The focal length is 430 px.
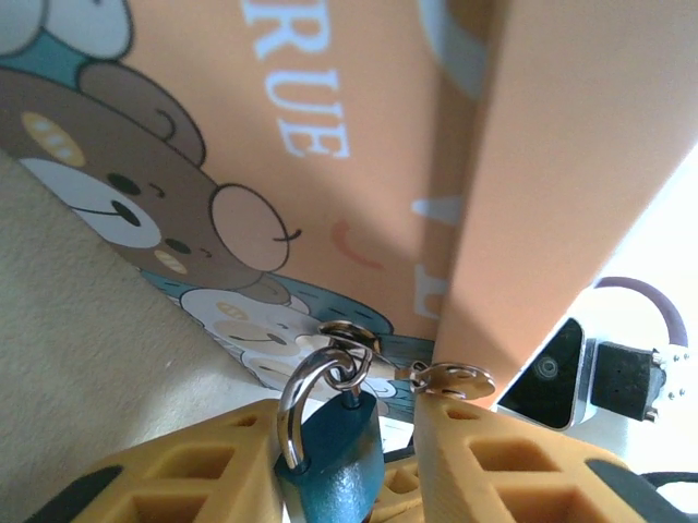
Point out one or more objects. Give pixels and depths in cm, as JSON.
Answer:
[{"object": "padlock", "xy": [328, 462], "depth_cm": 8.1}]

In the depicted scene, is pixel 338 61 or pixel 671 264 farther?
pixel 671 264

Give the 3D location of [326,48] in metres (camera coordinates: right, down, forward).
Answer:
(-0.002, -0.018, 0.036)

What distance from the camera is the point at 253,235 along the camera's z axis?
0.210 ft

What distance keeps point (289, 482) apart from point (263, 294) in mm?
35

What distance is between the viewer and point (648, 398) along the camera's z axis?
0.14 m

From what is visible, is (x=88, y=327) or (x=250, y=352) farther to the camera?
(x=250, y=352)

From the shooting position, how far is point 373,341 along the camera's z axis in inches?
3.38

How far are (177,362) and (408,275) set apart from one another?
65 mm

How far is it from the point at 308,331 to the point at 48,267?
0.05 m

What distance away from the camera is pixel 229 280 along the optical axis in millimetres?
79

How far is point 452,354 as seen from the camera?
0.256 ft

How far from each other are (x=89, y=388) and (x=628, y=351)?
15.8 centimetres

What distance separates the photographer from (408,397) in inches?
4.42

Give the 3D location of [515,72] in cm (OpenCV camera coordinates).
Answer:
(1.3, -1.5, 3.3)

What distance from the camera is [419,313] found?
7.2 cm

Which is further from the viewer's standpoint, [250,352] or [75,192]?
[250,352]

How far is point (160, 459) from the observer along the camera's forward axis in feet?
0.22
